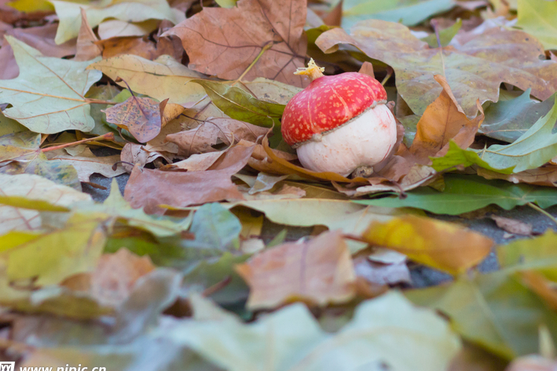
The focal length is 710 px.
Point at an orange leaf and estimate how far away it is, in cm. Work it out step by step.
Position in the image: (301, 273)
Opposite edges: (247, 282), (353, 264)
Span in the image = √((353 − 247)² + (282 − 264)²) = 108 px
Real span ≈ 5.8 cm
Depth = focal length × real span ÷ span in the image = 710 × 5.8 ÷ 108 = 38.1 cm
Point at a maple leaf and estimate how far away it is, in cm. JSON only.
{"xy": [452, 63], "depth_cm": 57.1}
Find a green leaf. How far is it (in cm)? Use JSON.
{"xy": [474, 195], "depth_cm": 47.4}
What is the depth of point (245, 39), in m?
0.569
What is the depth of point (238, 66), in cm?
56.4
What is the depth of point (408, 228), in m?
0.394
